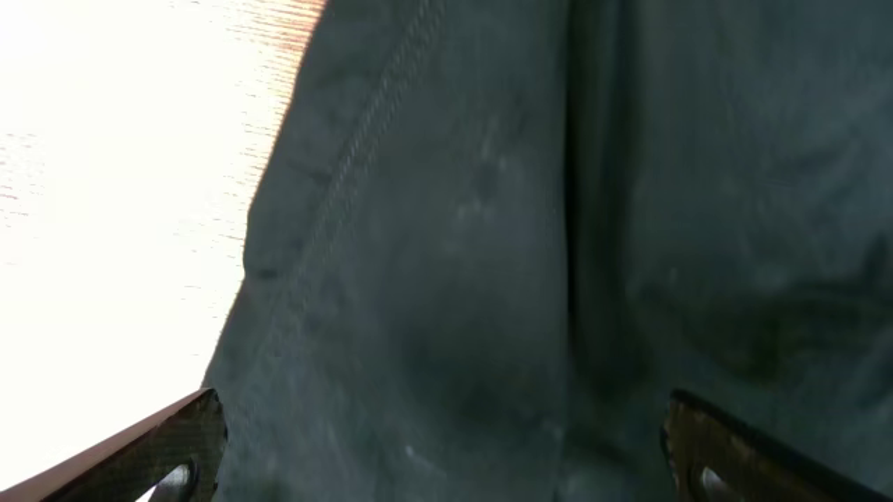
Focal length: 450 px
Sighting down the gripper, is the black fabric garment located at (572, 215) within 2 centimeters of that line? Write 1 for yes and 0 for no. 0
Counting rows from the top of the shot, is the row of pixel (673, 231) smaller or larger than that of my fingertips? smaller
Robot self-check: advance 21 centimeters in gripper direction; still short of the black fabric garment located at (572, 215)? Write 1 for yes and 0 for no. 0
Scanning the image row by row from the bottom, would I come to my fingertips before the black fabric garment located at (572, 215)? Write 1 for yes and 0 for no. 1
